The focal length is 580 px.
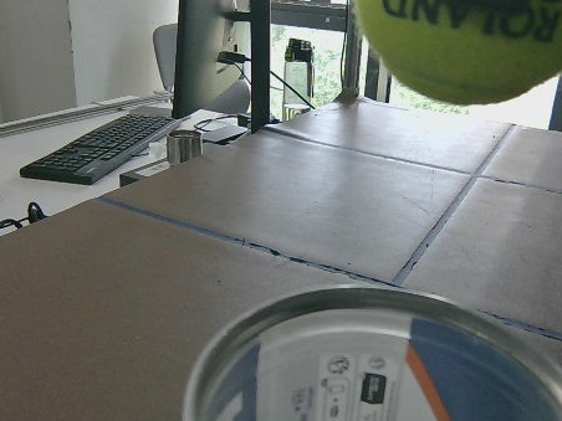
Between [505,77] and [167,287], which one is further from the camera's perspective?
[167,287]

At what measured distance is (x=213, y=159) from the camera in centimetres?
92.2

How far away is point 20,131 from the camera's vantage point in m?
1.340

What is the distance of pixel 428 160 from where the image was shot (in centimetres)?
95.9

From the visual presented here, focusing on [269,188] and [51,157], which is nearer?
[269,188]

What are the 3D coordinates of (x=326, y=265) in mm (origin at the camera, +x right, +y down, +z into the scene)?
(48, 58, 610)

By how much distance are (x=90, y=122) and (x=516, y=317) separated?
3.911 ft

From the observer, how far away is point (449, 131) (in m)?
1.147

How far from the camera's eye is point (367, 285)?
1.887 ft

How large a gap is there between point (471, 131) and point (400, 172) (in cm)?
34.1

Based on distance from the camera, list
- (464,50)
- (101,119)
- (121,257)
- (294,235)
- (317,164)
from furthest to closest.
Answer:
(101,119) → (317,164) → (294,235) → (121,257) → (464,50)

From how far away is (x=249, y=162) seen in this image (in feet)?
3.002

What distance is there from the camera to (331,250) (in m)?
0.643

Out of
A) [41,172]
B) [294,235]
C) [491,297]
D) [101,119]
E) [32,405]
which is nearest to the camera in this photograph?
[32,405]

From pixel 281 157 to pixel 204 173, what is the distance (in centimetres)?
14.3

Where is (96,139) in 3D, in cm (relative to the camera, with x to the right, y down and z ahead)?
(-39.0, -15.1, 125.3)

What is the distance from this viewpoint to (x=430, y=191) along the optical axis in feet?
2.696

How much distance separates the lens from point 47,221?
2.253 feet

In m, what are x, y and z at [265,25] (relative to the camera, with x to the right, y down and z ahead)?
(-0.031, -0.366, 1.135)

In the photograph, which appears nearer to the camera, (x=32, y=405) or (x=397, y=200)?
(x=32, y=405)

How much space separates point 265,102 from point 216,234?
58.6 cm

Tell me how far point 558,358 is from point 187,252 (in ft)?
1.227

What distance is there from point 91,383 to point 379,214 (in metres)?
0.420
